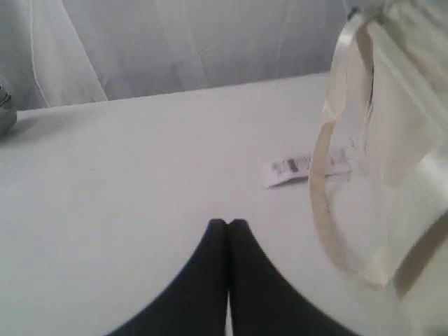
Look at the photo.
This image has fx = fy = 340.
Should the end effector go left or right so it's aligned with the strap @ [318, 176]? right
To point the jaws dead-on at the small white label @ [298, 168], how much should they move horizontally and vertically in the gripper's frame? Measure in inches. right 4; down 4
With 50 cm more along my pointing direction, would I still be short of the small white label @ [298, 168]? no
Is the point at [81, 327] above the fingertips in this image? no
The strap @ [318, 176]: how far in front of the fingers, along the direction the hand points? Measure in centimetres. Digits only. 27
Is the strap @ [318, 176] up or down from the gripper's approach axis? down
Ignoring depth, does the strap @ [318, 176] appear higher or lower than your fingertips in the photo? higher
